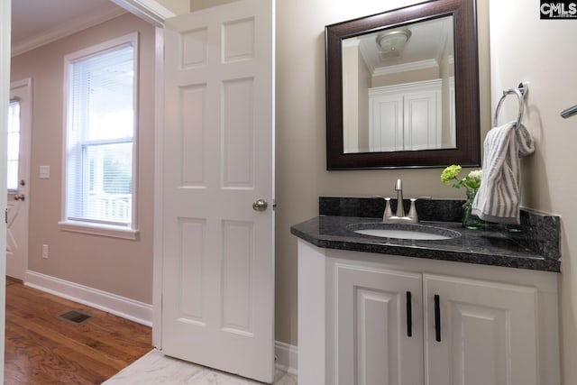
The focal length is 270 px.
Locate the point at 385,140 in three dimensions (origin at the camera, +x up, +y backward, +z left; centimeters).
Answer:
(28, -142, -51)

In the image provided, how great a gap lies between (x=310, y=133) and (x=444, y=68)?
731 mm

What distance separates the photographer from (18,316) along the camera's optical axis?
219 cm

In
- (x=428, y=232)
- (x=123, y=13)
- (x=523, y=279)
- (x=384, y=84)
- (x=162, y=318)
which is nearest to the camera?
(x=523, y=279)

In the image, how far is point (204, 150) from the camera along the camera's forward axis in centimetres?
161

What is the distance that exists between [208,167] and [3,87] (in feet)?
2.85

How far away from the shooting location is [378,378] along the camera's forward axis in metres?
0.86

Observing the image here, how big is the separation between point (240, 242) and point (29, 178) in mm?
2801

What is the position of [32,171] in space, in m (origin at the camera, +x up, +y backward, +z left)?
(0.22, -2.81, 2.68)

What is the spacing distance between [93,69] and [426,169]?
2875mm

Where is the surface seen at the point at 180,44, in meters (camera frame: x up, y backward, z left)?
(0.92, -1.68, 0.67)

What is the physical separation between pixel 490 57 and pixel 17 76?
170 inches

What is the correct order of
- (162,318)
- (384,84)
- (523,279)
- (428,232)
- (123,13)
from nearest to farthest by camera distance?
1. (523,279)
2. (428,232)
3. (384,84)
4. (162,318)
5. (123,13)

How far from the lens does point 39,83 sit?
2.78 m

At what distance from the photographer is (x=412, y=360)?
0.82 metres

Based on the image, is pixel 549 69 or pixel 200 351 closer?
pixel 549 69

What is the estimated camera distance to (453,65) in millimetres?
1290

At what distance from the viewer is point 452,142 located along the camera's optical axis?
129 cm

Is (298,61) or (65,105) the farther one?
(65,105)

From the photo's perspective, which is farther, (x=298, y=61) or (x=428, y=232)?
(x=298, y=61)

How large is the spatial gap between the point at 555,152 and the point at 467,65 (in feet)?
2.37

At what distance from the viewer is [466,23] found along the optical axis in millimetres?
1254

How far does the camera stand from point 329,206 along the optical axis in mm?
1488
